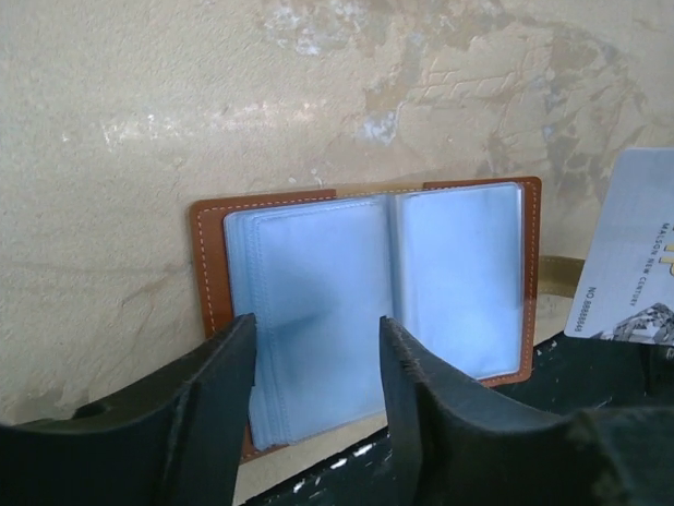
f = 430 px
- point (x=549, y=297) behind point (x=488, y=194) (depth): 2.5 inches
- depth of the credit card at (x=638, y=252): 6.1 inches
- point (x=532, y=52) depth: 8.6 inches
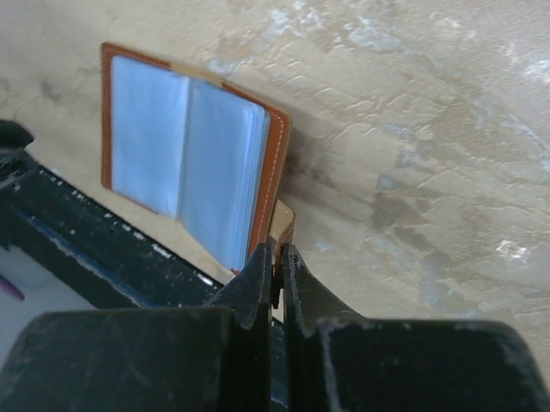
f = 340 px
- depth of point (x=94, y=286): 12.3 inches
- the card holder at (x=185, y=158) depth: 8.0 inches
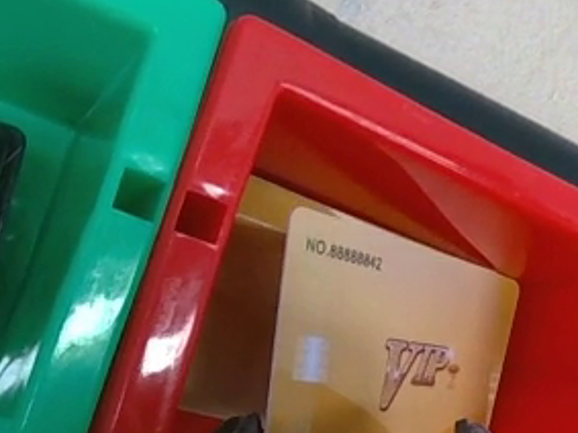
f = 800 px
- depth of point (x=546, y=86): 10.2 inches
- the gold card at (x=387, y=352) depth: 6.6 inches
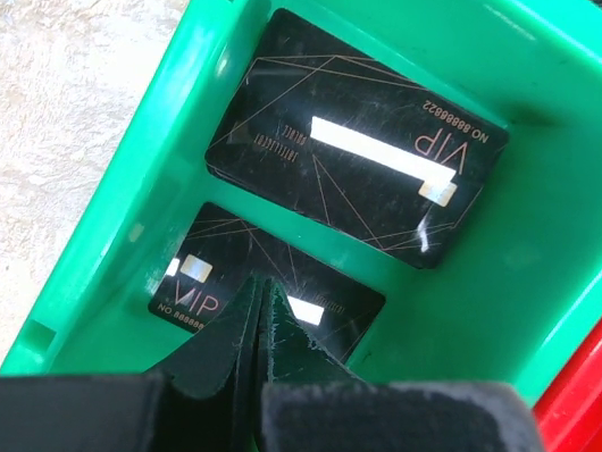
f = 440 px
- depth of the green bin at (x=133, y=199): 3.7 inches
- point (x=63, y=424) depth: 1.2 inches
